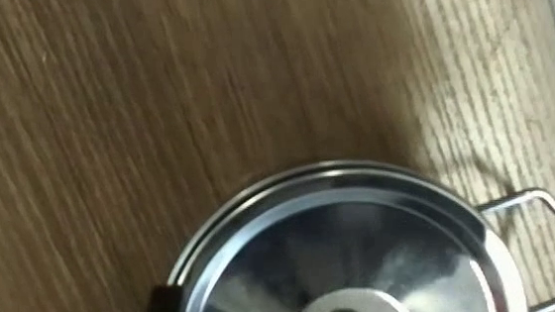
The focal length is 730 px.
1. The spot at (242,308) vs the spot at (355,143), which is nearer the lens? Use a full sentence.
Of the spot at (242,308) and the spot at (355,143), nearest the camera position is the spot at (242,308).
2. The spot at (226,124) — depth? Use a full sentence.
From where the picture was taken, the spot at (226,124) is about 213 mm away.
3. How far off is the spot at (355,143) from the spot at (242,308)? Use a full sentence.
The actual distance between the spot at (242,308) and the spot at (355,143) is close to 61 mm.
